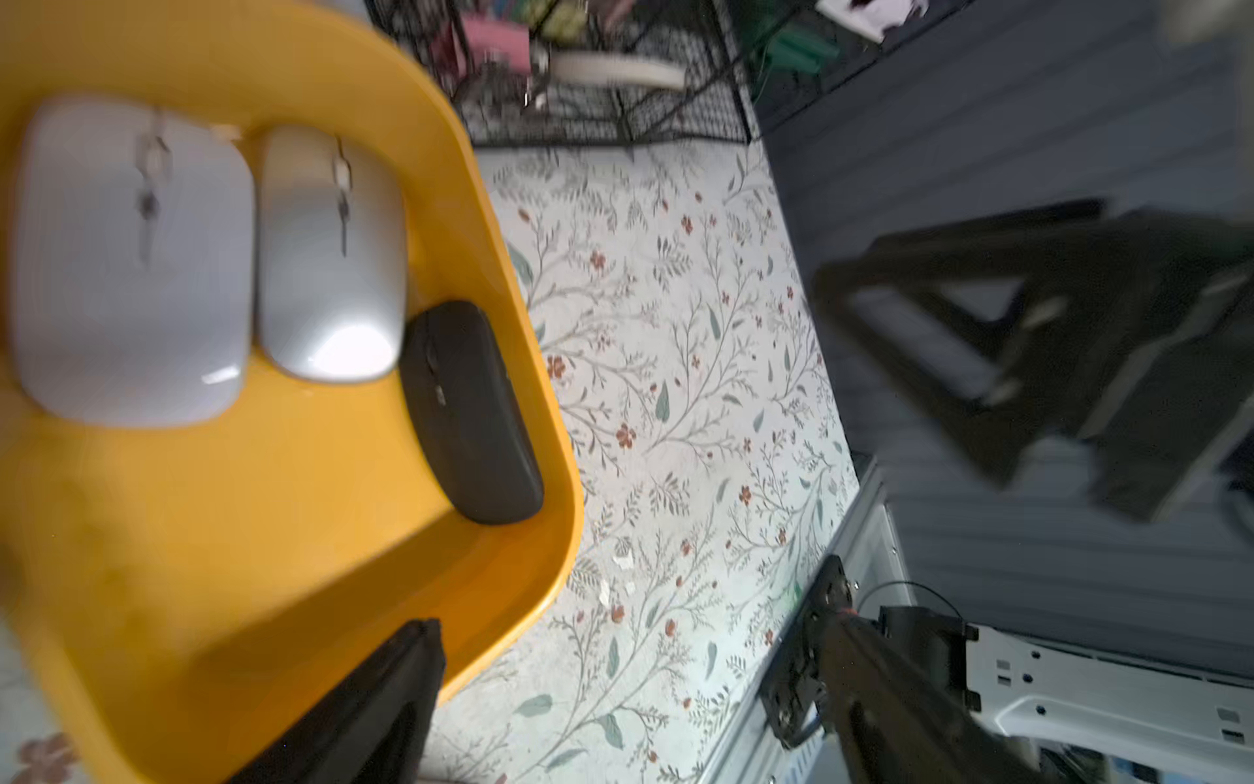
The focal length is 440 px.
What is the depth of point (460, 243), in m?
0.213
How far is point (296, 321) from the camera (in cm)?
17.6
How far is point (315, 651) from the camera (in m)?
0.180
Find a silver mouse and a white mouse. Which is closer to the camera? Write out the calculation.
Silver mouse: pixel (328, 191), depth ≈ 19.0 cm
White mouse: pixel (132, 216), depth ≈ 14.7 cm
Comparison: 14.7 < 19.0
Closer: white mouse
